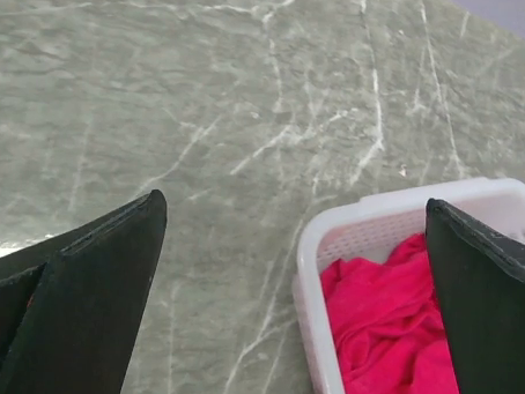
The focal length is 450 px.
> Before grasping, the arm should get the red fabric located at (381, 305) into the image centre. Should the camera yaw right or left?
right
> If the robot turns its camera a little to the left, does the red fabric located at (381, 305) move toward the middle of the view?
no
